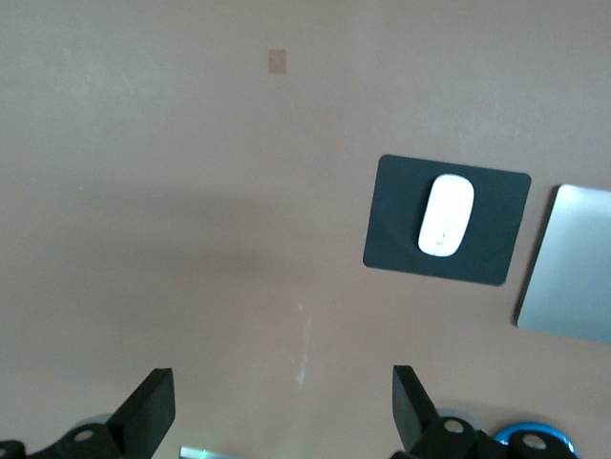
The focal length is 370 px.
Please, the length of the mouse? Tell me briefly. close to 4.4 inches
